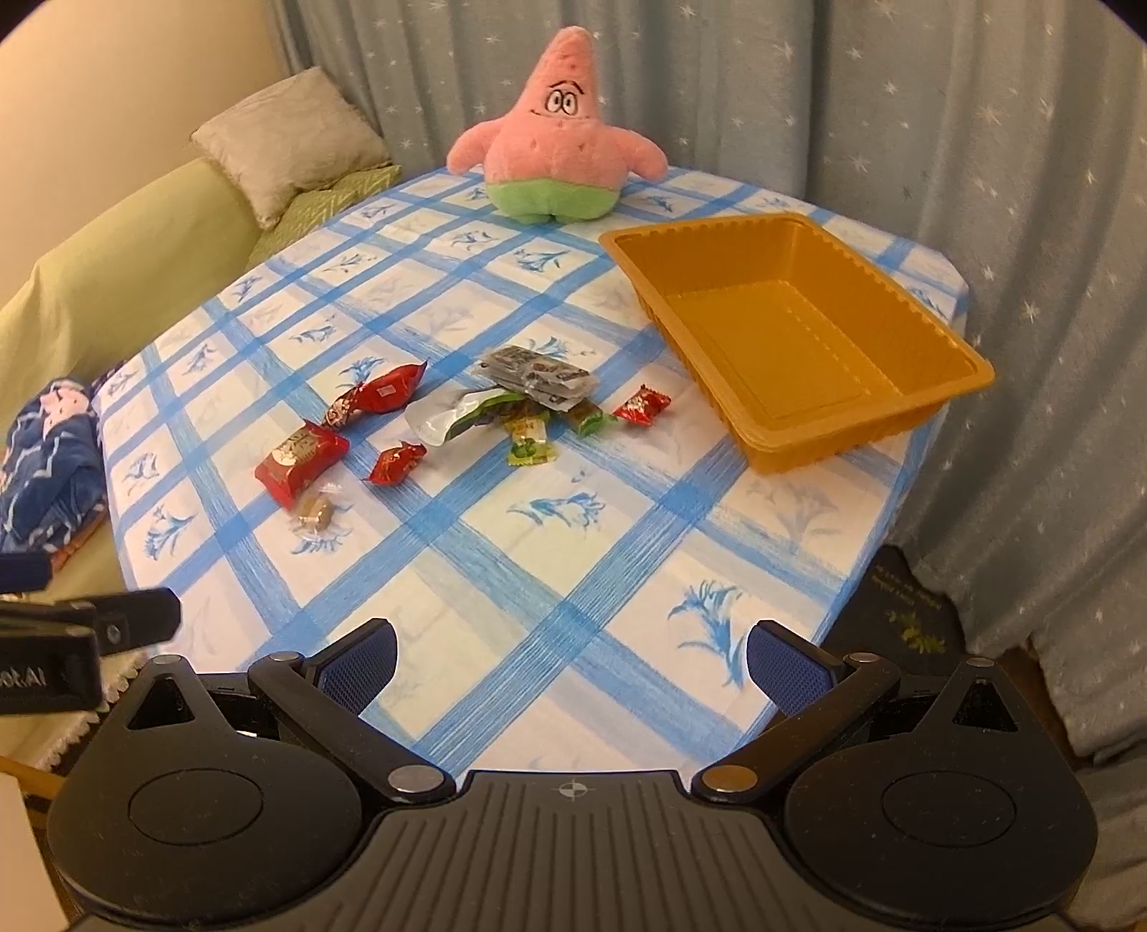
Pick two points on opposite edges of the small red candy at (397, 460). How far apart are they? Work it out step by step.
Actual size ≈ 3.9 cm
Edge pixels: (375, 485), (414, 443)
Apparent size = √((414 - 375)² + (485 - 443)²) = 57 px
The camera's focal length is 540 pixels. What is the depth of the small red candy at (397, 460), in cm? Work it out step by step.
Depth = focal length · actual size / apparent size = 540 · 3.9 / 57 = 36.9 cm
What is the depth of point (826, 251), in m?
0.408
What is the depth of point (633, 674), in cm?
26.0
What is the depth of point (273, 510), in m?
0.350
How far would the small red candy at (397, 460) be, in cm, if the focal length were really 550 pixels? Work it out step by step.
Depth = focal length · actual size / apparent size = 550 · 3.9 / 57 = 37.6 cm
